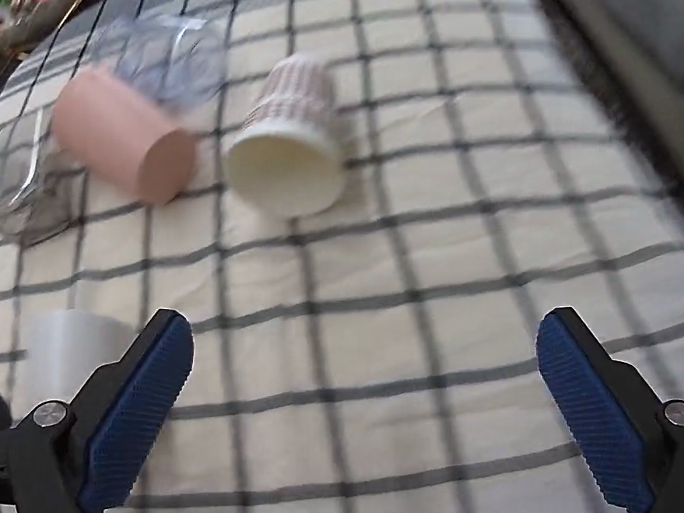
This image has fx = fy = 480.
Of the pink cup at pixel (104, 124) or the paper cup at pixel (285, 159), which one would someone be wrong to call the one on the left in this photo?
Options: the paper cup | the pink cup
the paper cup
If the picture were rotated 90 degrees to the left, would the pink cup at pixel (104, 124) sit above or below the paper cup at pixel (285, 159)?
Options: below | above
below
